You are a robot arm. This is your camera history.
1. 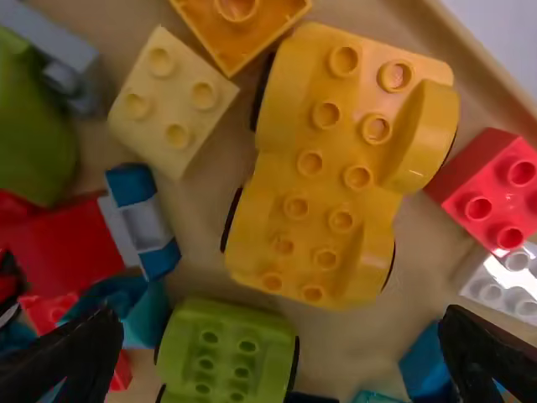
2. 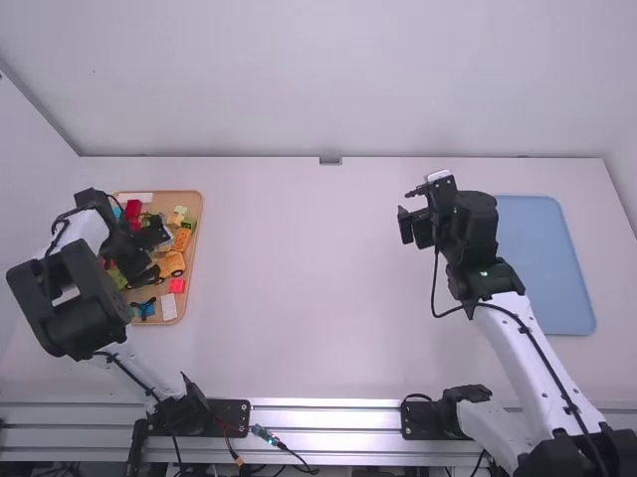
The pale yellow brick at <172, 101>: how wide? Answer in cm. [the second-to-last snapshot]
3.3 cm
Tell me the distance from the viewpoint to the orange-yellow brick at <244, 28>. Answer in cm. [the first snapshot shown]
9.6 cm
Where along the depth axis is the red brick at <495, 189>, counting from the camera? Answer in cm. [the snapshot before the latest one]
10.7 cm
